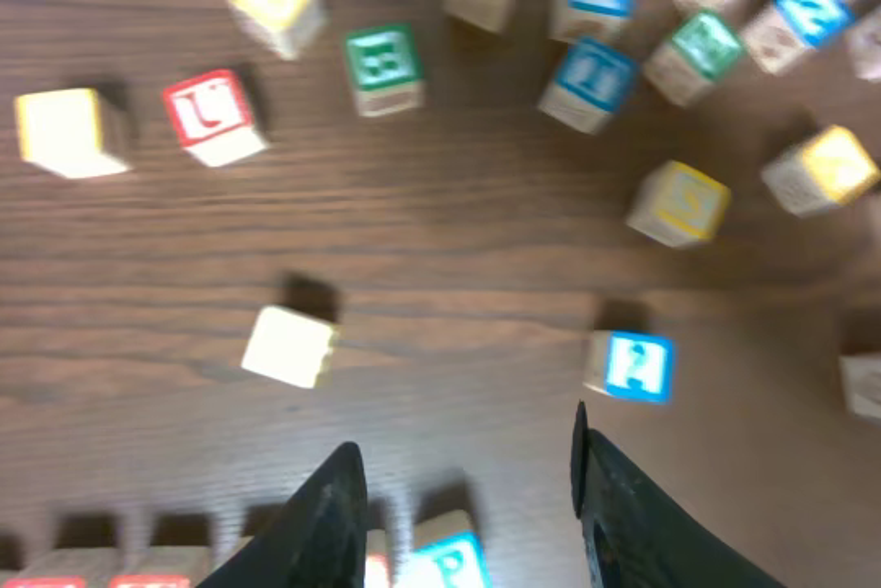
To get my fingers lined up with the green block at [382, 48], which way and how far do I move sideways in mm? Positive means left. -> +37
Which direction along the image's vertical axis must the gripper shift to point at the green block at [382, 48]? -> up
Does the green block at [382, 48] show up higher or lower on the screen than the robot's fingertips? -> higher
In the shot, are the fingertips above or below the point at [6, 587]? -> above
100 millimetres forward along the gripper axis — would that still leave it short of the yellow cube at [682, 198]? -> yes
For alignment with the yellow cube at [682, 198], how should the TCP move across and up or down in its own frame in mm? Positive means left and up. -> [-107, +6]
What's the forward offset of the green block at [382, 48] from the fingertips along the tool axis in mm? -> 200
